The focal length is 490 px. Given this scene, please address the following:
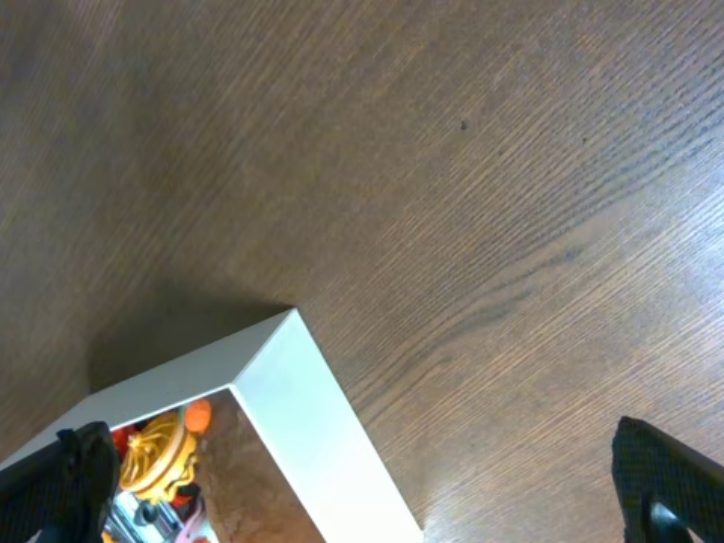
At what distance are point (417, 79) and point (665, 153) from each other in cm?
12.8

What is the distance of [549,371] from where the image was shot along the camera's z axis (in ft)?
0.944

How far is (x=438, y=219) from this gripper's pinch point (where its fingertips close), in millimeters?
194

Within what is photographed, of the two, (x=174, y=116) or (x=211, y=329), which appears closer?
(x=174, y=116)

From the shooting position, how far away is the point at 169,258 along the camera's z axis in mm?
313

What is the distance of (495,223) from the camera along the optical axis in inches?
10.52

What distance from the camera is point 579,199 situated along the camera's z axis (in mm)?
255

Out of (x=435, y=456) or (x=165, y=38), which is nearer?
(x=165, y=38)

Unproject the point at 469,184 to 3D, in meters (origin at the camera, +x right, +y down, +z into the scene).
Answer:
(0.058, -0.046, 0.263)

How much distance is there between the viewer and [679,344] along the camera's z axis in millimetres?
269

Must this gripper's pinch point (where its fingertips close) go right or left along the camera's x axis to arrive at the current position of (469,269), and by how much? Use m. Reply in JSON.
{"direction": "right", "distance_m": 0.063}

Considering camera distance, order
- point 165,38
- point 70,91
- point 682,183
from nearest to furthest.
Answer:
point 682,183 → point 165,38 → point 70,91

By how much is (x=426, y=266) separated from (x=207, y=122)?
0.151 m

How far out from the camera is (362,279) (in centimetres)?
29.2

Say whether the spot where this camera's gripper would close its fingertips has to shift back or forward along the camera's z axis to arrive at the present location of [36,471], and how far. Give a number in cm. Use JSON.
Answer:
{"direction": "back", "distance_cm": 2.2}

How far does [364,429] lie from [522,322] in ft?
0.412

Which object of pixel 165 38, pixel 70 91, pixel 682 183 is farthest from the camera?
pixel 70 91

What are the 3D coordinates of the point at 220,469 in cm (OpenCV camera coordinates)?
(-8.2, 11.6, 28.3)

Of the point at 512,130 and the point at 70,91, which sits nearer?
the point at 512,130

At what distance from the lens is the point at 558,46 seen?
23.5 cm

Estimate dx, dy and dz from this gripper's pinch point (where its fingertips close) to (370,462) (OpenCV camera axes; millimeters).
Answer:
(8, 89, 222)

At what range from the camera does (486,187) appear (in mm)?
262

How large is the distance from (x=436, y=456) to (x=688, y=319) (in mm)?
168

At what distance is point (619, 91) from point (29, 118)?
0.340 m

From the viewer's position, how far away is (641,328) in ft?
0.885

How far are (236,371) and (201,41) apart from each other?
18.1 cm

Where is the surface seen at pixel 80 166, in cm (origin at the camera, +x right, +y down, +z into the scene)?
(-17.9, -6.7, 30.5)
